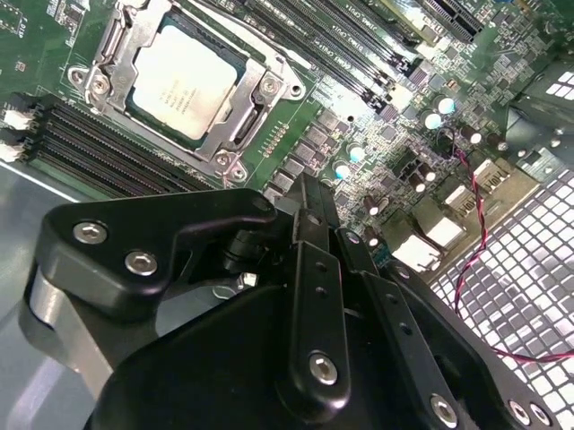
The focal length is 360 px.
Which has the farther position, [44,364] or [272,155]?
[272,155]

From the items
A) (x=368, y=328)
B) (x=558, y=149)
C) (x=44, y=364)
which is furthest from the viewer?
(x=558, y=149)

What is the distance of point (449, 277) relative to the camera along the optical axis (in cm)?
18.8

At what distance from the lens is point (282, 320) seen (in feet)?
0.257

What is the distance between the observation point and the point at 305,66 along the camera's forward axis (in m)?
0.175

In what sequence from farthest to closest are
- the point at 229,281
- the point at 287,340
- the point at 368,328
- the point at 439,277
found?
the point at 439,277 → the point at 229,281 → the point at 368,328 → the point at 287,340

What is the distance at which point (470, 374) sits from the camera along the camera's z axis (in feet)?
0.299

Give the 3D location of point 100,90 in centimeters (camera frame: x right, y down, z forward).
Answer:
(-9.2, -6.1, 17.5)

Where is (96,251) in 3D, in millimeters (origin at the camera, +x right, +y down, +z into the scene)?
(-37, 8, 70)

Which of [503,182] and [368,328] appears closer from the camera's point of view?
[368,328]

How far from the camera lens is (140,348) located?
0.068 m

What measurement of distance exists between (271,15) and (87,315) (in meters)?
0.149

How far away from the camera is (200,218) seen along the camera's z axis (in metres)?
0.095

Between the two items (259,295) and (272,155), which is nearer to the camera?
(259,295)

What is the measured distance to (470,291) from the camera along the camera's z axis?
173 millimetres

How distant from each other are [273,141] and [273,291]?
0.121 meters

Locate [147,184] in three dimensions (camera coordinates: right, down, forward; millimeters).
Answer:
(-80, -16, 206)

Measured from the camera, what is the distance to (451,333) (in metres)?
0.100

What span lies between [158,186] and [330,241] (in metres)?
0.122

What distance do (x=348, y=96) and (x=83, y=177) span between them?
15.5 centimetres

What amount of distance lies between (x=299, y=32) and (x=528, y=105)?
0.120m

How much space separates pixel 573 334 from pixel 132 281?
0.148 meters

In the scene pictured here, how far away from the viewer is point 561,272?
139mm
